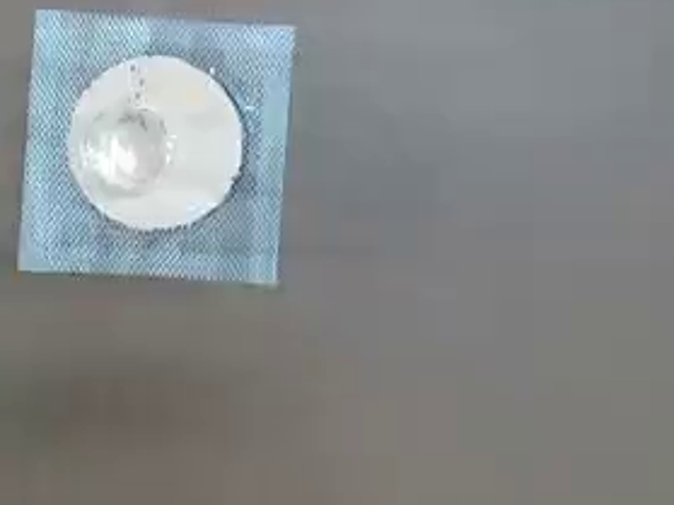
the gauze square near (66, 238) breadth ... 12.5 centimeters.
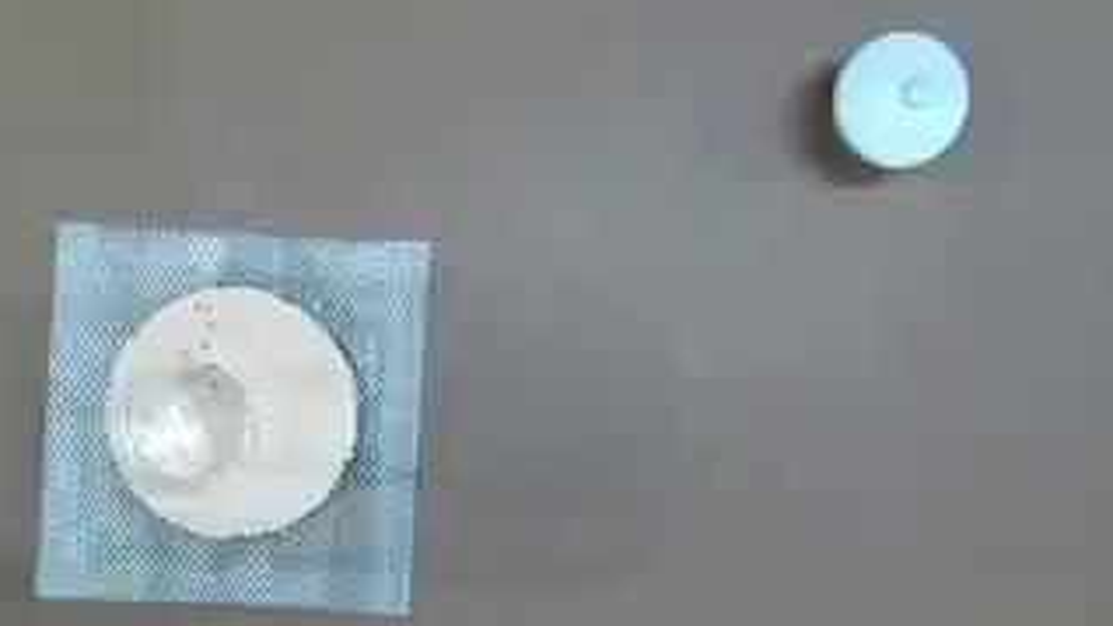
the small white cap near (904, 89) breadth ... 5.1 centimeters.
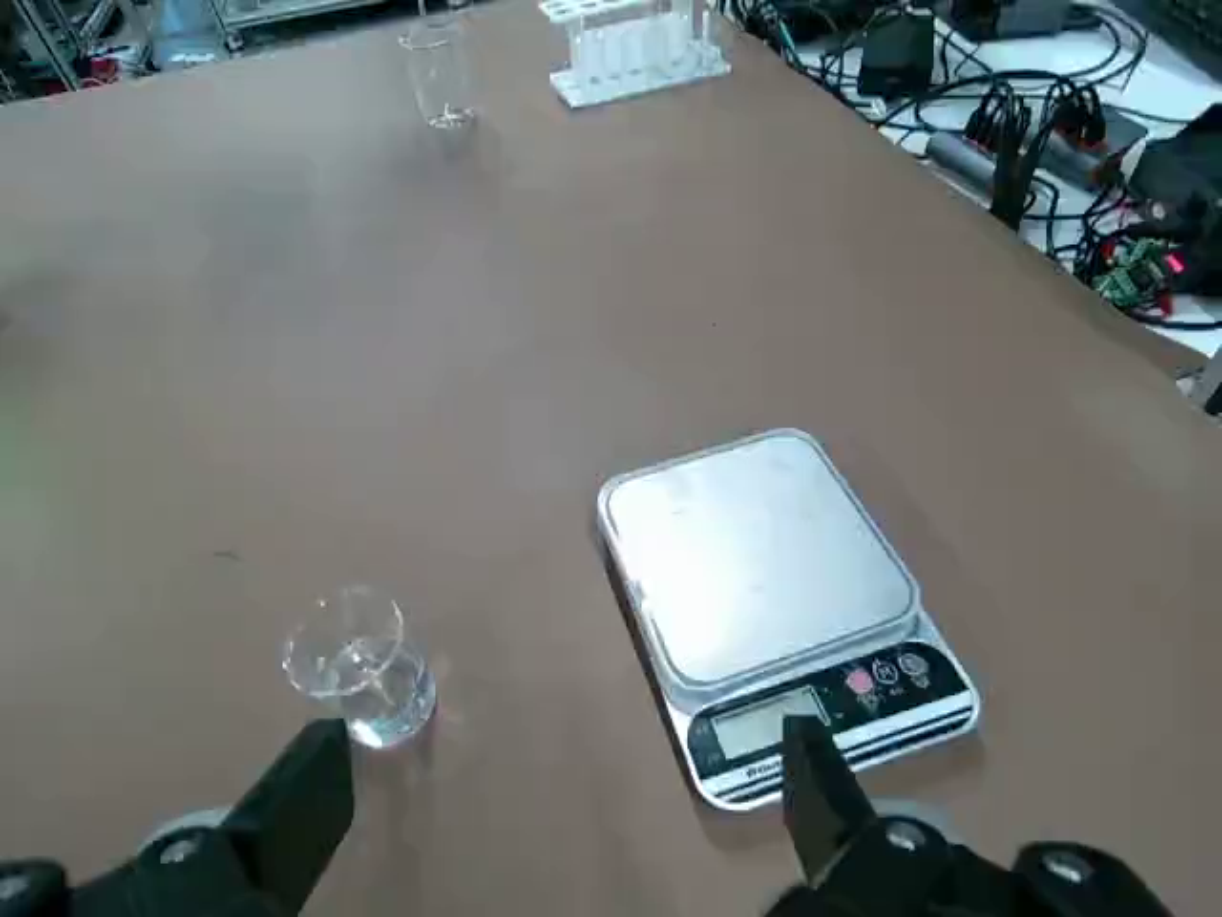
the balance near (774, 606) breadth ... 14.7 centimeters.
